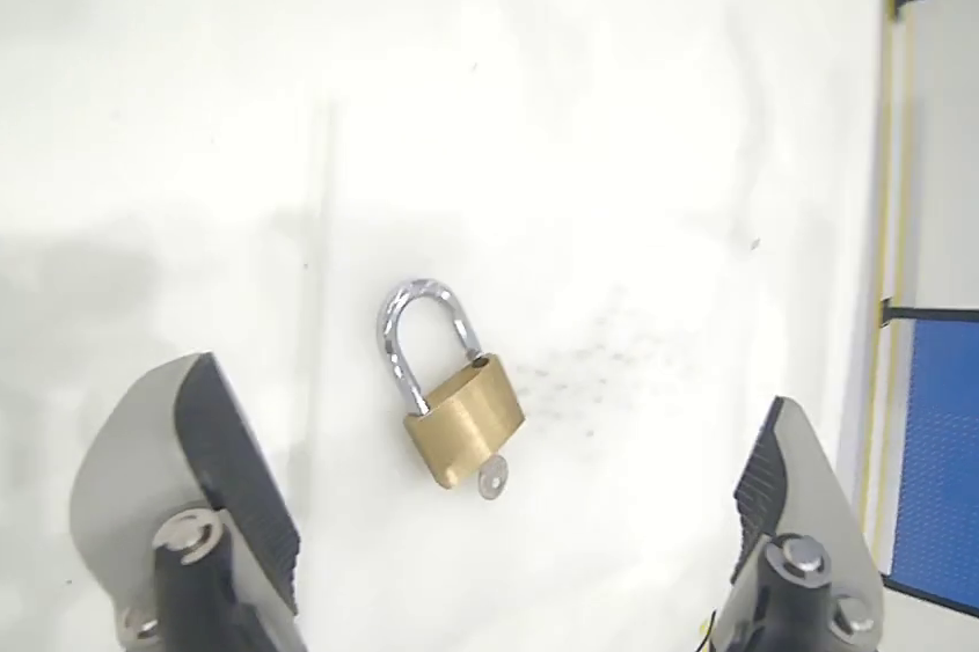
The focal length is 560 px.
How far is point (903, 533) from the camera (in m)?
3.079
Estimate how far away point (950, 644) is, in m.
3.004
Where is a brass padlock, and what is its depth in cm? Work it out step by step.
Position in the image: (460, 429)
Edge pixels: (408, 409), (502, 366)
Apparent size = sqrt((502 - 408)^2 + (409 - 366)^2) = 103 px
Real size ≈ 4.0 cm
Distance from the camera = focal length * real size / apparent size = 560 * 4.0 / 103 = 21.7 cm
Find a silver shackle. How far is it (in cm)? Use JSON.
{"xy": [424, 288], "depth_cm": 20.2}
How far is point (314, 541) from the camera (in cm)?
19.3
